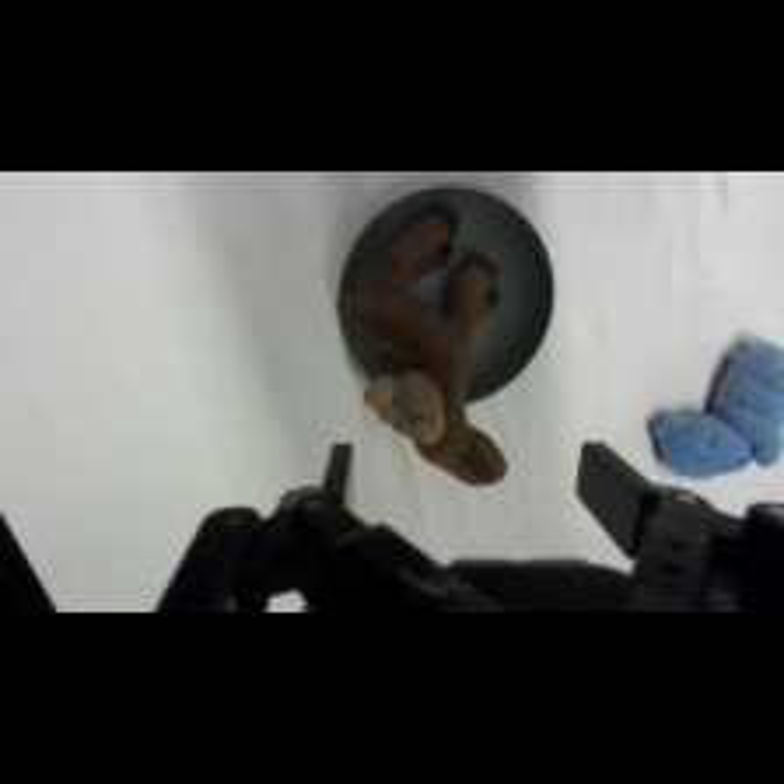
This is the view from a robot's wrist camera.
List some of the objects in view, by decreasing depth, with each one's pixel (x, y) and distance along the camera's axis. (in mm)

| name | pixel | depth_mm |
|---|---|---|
| blue plush toy | [743, 425] | 392 |
| dark gray plate | [505, 344] | 382 |

